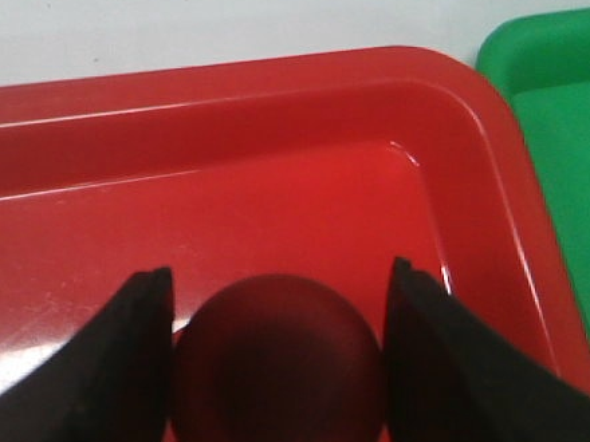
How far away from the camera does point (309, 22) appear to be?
0.786ft

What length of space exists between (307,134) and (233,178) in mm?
29

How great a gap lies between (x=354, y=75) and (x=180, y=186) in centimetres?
6.7

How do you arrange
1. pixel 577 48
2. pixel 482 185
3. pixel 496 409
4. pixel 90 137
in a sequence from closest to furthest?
1. pixel 496 409
2. pixel 90 137
3. pixel 482 185
4. pixel 577 48

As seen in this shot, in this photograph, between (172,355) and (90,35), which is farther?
(90,35)

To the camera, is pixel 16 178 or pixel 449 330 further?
pixel 16 178

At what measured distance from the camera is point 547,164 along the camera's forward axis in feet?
0.806

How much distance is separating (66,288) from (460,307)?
0.136m

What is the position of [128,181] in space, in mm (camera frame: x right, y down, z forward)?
(-54, -13, 210)

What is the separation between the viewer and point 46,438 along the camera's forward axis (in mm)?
70

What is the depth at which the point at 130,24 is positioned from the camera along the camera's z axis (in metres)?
0.224

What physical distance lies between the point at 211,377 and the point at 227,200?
0.110m

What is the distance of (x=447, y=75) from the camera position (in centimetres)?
21.1

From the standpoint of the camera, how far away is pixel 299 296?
0.381 ft

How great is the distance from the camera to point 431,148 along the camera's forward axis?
22.4cm

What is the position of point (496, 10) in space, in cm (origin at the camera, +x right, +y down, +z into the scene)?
(8.0, -8.4, 25.8)

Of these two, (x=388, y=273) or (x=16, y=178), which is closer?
(x=16, y=178)

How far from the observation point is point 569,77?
250mm

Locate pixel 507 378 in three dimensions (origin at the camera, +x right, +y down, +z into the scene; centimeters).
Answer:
(2.6, 1.9, 8.4)

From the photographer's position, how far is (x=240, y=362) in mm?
113

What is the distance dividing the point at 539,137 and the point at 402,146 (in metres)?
0.056

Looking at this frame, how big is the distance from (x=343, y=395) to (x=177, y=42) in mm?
155

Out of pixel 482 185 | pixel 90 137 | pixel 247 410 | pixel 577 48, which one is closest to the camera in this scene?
pixel 247 410
